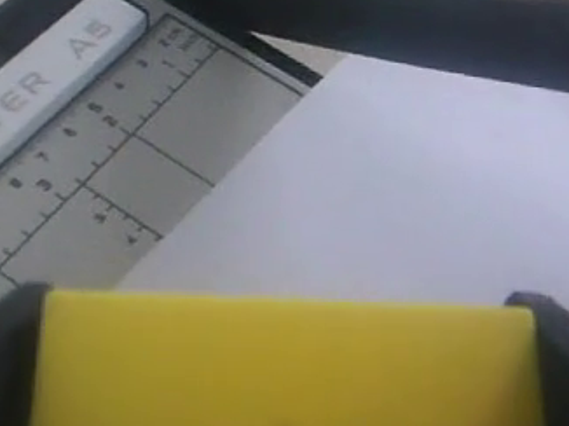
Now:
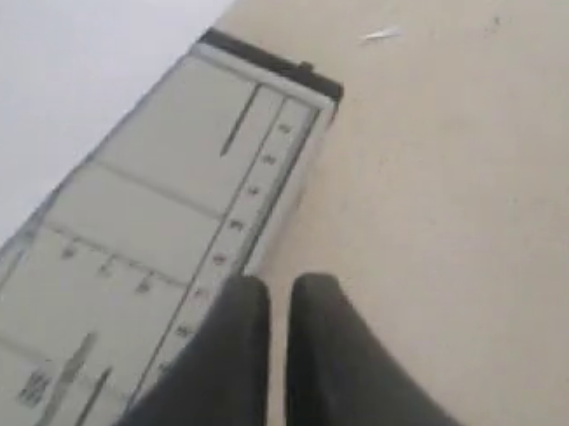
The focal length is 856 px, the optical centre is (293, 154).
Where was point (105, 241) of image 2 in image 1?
out of view
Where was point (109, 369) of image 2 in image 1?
out of view
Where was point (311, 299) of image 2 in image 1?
on the gripper
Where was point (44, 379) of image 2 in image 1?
out of view
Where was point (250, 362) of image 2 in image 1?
on the gripper
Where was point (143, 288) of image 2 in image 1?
out of view
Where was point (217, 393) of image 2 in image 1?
on the gripper
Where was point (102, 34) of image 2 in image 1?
out of view
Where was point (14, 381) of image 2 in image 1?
out of view
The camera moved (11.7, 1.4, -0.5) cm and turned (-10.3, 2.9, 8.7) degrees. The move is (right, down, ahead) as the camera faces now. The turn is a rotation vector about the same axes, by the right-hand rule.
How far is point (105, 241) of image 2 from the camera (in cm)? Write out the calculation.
Same point in image 1: out of view, so can't triangulate
Depth by eye ≈ 21.2 cm
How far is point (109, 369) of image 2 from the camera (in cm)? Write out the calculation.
Same point in image 1: out of view, so can't triangulate
Depth by eye ≈ 20.0 cm
